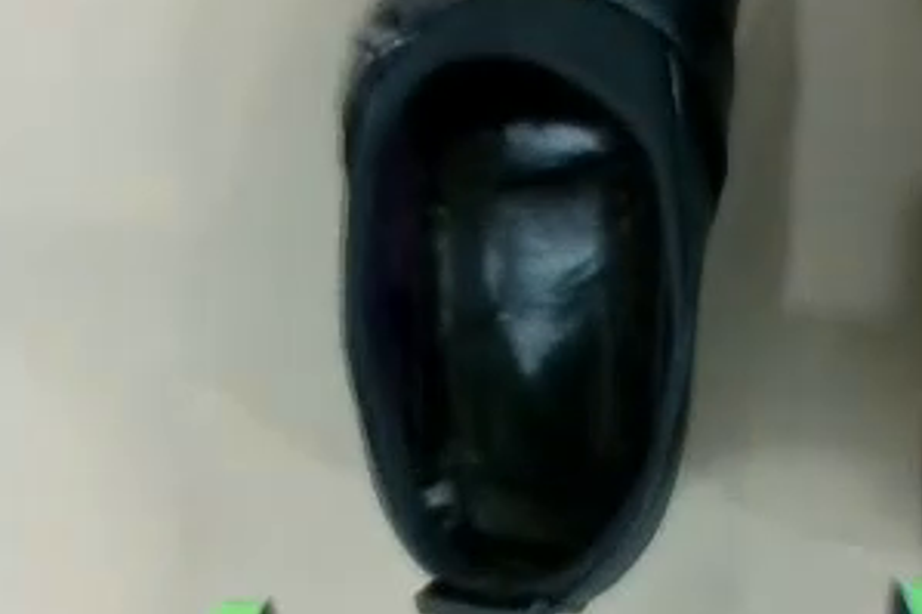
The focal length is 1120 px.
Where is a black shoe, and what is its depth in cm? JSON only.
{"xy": [544, 57], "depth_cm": 18.8}
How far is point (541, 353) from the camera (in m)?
0.226
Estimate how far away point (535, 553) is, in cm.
22.0
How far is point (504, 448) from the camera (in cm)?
22.7
